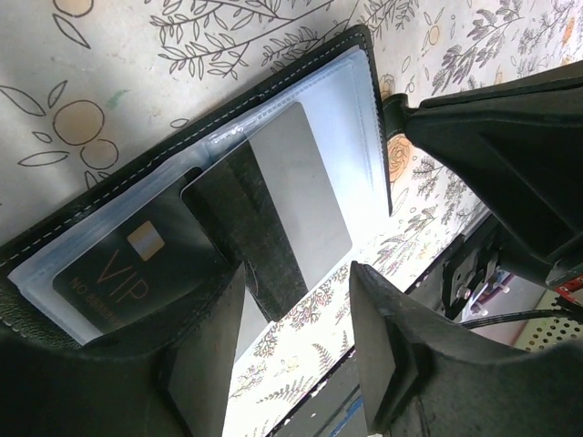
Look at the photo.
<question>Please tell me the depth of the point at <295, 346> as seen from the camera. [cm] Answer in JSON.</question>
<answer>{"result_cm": 21.2}</answer>
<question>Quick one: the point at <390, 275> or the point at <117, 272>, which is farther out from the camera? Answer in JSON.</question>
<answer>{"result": "point at <390, 275>"}</answer>
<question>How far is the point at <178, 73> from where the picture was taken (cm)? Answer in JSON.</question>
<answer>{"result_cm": 11.7}</answer>
